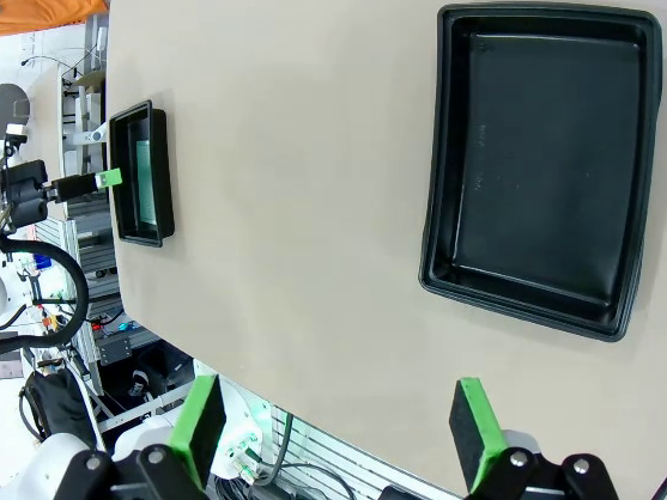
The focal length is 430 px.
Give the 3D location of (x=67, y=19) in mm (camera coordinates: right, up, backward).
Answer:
(-1465, 1298, -1803)

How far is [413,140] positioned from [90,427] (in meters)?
1.84

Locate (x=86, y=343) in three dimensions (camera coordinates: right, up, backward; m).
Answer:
(-1.016, -0.378, -1.530)

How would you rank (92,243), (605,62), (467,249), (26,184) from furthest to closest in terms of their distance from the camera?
(92,243) → (26,184) → (467,249) → (605,62)

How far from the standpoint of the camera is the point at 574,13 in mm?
188

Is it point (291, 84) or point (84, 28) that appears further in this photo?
point (84, 28)

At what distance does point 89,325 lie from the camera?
5.014 feet

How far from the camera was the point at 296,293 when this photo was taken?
0.41 meters

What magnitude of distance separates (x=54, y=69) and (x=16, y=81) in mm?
1749

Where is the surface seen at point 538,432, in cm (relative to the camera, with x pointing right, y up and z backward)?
(15.4, -13.5, -27.5)

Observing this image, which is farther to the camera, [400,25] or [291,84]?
[291,84]

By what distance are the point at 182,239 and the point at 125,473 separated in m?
0.47

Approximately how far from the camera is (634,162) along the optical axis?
20.4cm

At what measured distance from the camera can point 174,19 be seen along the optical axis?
468mm

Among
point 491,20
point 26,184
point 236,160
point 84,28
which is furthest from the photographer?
point 84,28

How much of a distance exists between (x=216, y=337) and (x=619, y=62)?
1.674ft

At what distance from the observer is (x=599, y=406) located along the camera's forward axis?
242 millimetres

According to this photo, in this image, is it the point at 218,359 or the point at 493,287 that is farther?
the point at 218,359

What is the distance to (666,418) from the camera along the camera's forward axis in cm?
20.9

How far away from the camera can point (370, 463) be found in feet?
1.93

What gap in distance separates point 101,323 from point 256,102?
1.70m

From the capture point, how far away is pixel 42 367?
156.6 centimetres

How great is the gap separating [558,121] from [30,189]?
2.016 ft
